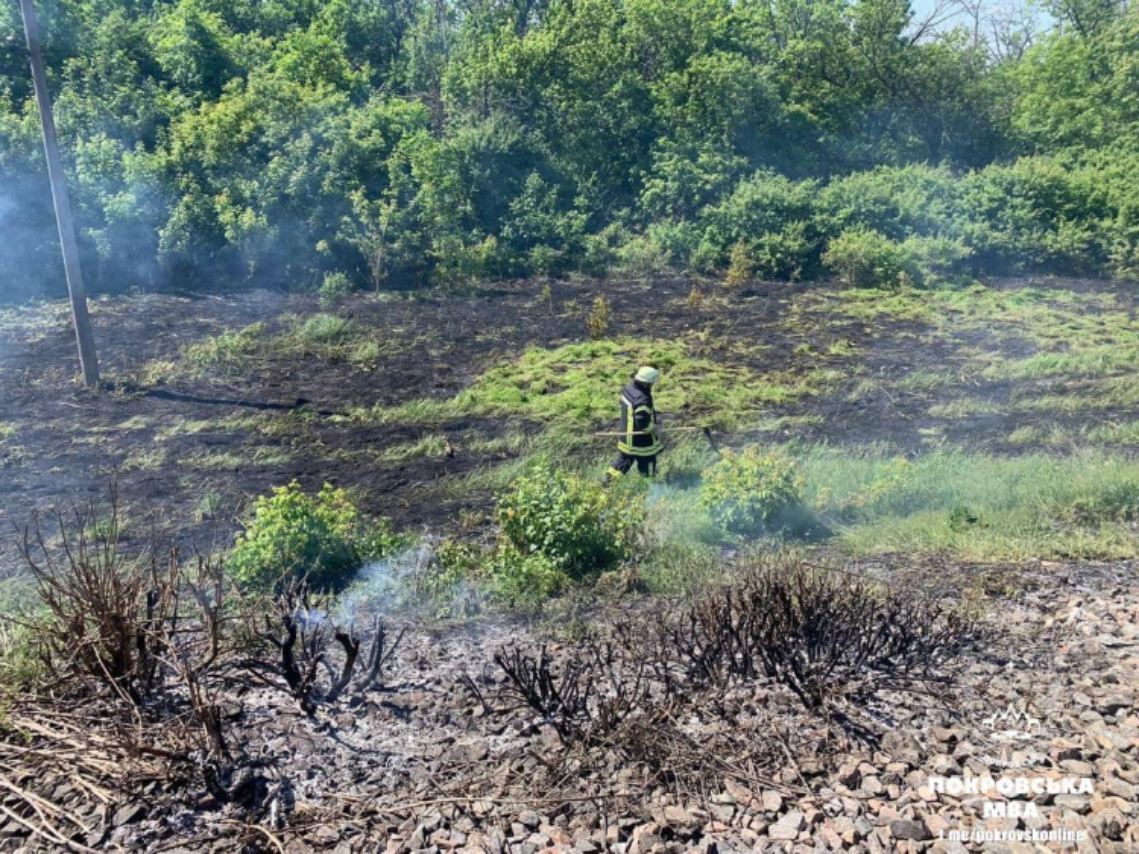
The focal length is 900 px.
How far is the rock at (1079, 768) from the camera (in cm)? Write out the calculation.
Edges: (1059, 766), (1094, 770)
Real span ~ 16.0 cm
Span in the image = sqrt((1094 - 1059)**2 + (770 - 766)**2) = 35 px
Depth = focal length * real span / span in the image = 900 * 16.0 / 35 = 411.4 cm
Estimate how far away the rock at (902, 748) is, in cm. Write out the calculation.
Edges: (882, 747), (922, 747)
Real span ~ 19.4 cm
Span in the image = 922 - 882 = 40 px
Depth = focal length * real span / span in the image = 900 * 19.4 / 40 = 436.5 cm
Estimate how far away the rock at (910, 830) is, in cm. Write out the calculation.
Edges: (890, 828), (930, 831)
Real span ~ 17.1 cm
Span in the image = sqrt((930 - 890)**2 + (831 - 828)**2) = 40 px
Depth = focal length * real span / span in the image = 900 * 17.1 / 40 = 384.8 cm
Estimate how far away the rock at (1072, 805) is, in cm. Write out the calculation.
Edges: (1054, 797), (1091, 806)
Real span ~ 16.5 cm
Span in the image = sqrt((1091 - 1054)**2 + (806 - 797)**2) = 38 px
Depth = focal length * real span / span in the image = 900 * 16.5 / 38 = 390.8 cm
